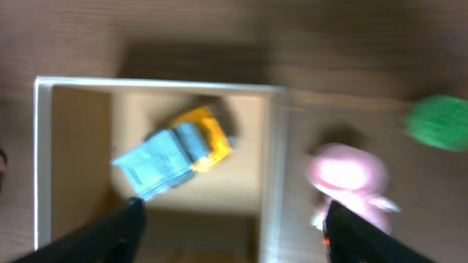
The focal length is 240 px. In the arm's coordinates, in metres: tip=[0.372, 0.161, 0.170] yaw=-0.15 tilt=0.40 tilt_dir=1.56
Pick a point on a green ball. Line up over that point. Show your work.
Green ball: at (437, 116)
Going straight down, the gripper lands at: (241, 156)
Gap right in the picture ≈ 0.196 m
Gap up in the picture ≈ 0.047 m
Picture right, in the arm's axes = (cos(yaw), sin(yaw)) = (cos(-0.15), sin(-0.15)) = (0.989, -0.149)
Picture up, in the arm's axes = (-sin(yaw), cos(yaw)) = (0.149, 0.989)
Move = gap right × picture right + gap up × picture up = 0.196 × (0.989, -0.149) + 0.047 × (0.149, 0.989) = (0.201, 0.017) m
Target = tip + move = (0.372, 0.161) + (0.201, 0.017) = (0.573, 0.178) m
Distance to move = √(0.201² + 0.017²) = 0.202 m
Lined up to begin with (within 0.02 m)? 0.202 ≥ 0.02, so no
